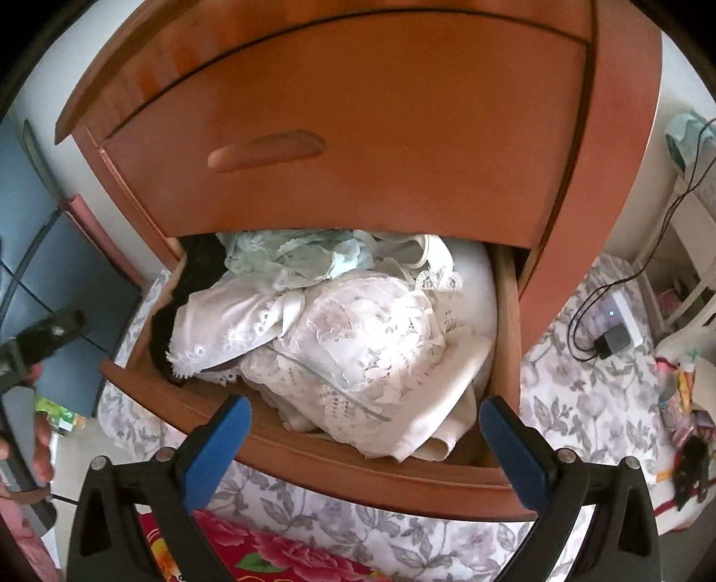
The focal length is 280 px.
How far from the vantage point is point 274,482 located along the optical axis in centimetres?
34.0

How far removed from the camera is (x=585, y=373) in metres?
0.346

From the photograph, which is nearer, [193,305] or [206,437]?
[206,437]

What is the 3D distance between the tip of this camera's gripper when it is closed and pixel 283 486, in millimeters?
325

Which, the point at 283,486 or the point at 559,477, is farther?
the point at 283,486

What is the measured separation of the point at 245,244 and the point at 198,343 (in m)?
0.117

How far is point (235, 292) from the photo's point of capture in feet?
0.723

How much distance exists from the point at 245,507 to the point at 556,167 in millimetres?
530

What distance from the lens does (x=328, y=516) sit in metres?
0.304

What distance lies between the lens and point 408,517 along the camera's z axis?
29.0cm

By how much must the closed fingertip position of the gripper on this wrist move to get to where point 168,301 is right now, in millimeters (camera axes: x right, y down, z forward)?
(-222, -46, 132)

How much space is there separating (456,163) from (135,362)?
1.131 feet

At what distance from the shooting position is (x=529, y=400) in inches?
13.75

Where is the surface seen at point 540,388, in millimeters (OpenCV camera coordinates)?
(278, 122, 356)

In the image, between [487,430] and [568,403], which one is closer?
[487,430]

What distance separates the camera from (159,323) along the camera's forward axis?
24.6cm

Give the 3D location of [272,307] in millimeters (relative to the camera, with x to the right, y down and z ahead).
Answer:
(-66, -2, 200)

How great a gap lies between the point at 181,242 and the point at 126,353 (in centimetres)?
48.3

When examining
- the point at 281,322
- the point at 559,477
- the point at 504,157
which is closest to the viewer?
the point at 559,477

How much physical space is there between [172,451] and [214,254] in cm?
27.0

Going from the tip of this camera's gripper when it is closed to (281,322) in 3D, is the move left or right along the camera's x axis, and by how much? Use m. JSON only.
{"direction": "left", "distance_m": 0.062}

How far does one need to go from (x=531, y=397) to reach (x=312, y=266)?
0.369m

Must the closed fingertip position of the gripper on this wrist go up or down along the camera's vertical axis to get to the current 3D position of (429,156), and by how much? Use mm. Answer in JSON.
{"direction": "up", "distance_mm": 131}

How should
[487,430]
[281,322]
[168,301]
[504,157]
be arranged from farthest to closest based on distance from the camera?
1. [168,301]
2. [281,322]
3. [504,157]
4. [487,430]

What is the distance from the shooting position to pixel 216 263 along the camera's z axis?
28.3 cm

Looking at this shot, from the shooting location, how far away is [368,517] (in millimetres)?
297

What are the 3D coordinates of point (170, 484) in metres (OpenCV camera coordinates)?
(-0.051, 0.046, 0.049)
